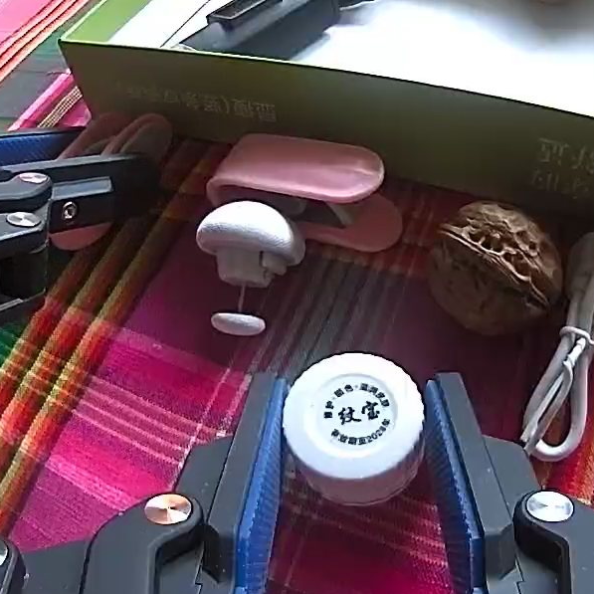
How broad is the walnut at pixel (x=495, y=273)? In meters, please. Approximately 0.029 m.
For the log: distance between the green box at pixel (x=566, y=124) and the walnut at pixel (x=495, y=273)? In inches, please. Close to 1.6 in.
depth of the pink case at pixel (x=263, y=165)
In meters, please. 0.152 m, roughly.
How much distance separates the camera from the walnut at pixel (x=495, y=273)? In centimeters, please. Estimated at 12.5 cm.
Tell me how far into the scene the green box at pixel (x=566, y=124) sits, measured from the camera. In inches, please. 5.3 in.
